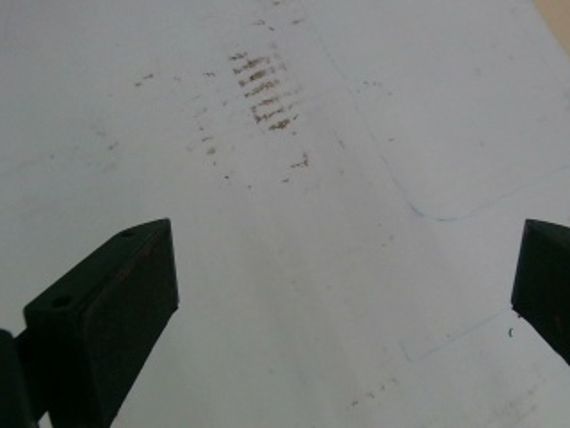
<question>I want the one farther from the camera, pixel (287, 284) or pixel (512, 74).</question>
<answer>pixel (512, 74)</answer>
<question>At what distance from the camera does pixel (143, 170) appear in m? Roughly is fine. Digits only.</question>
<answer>0.28</answer>
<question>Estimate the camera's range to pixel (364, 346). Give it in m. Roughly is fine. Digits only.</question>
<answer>0.25</answer>
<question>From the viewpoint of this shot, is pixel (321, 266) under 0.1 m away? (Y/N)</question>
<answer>N</answer>
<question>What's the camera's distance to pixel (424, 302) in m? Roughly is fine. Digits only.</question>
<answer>0.26</answer>
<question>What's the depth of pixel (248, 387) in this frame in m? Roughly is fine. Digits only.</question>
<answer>0.24</answer>
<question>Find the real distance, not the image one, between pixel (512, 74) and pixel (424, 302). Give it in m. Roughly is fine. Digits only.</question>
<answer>0.21</answer>
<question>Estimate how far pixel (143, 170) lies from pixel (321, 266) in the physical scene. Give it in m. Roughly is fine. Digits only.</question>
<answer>0.14</answer>
